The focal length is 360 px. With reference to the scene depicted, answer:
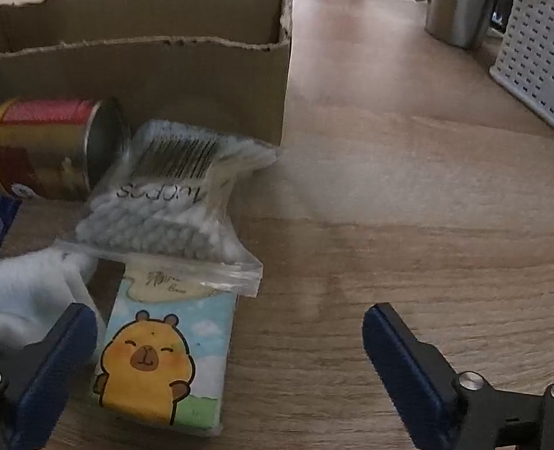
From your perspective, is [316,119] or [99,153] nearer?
[99,153]

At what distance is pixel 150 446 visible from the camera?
0.360 feet

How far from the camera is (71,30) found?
0.230 metres

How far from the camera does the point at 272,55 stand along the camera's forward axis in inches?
5.72

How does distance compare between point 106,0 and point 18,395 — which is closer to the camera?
point 18,395

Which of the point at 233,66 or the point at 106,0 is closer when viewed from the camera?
the point at 233,66

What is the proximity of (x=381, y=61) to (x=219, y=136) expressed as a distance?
0.628 feet

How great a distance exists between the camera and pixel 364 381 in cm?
13.2

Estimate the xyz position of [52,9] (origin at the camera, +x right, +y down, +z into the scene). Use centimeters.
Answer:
(-18.0, -17.8, 21.2)

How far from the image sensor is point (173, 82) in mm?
157

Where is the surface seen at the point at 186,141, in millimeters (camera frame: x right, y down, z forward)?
(-41, -38, 157)

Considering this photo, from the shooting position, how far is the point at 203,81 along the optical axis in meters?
0.157

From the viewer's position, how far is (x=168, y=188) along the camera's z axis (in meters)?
0.136

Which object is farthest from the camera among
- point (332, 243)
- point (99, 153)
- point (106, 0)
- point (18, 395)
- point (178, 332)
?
point (106, 0)

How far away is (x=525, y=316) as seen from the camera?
14.8 centimetres

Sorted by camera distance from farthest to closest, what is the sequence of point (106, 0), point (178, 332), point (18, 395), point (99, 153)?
point (106, 0) > point (99, 153) > point (178, 332) > point (18, 395)

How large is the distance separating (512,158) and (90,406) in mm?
289

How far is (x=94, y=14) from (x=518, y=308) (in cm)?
34.8

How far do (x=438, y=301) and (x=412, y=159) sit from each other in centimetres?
9.1

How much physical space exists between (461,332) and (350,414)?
6.4 cm

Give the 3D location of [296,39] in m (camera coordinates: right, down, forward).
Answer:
(0.022, -0.165, 0.290)

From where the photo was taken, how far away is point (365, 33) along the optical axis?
0.309 m

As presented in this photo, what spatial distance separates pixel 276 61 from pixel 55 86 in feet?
0.387
